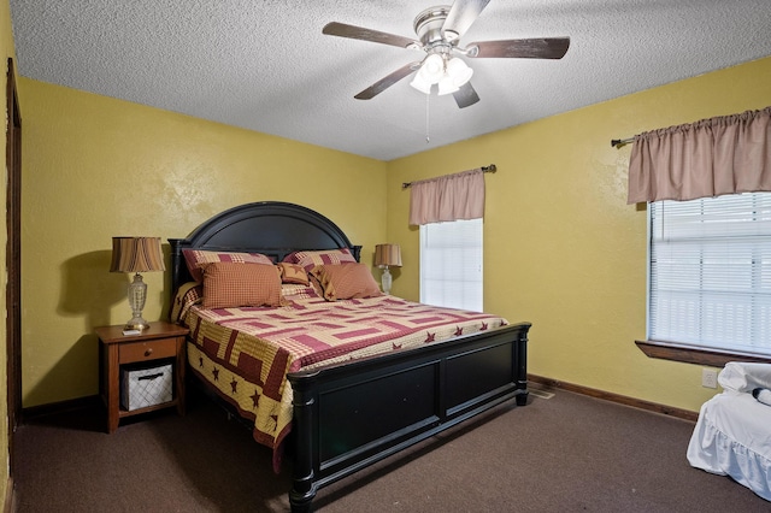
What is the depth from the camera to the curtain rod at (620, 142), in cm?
301.3
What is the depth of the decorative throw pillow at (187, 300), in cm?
304.1
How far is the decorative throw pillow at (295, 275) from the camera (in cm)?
353.5
